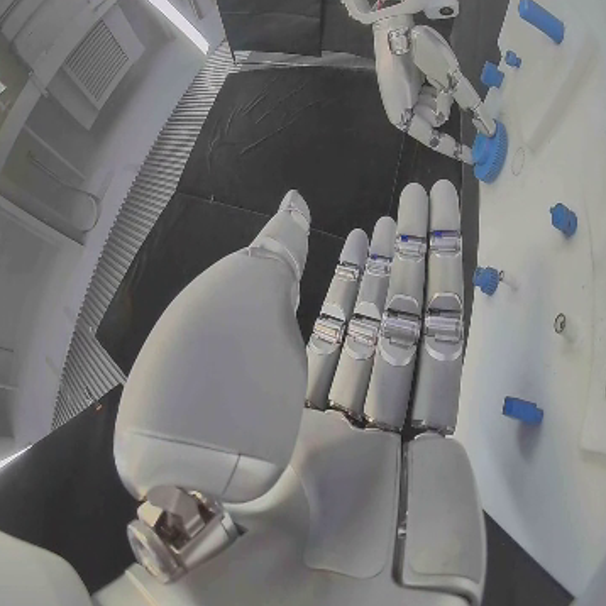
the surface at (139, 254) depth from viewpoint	978 millimeters
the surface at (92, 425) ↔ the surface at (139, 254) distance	713 millimeters
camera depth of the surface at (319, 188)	800 millimeters
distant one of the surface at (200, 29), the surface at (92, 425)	the surface at (200, 29)
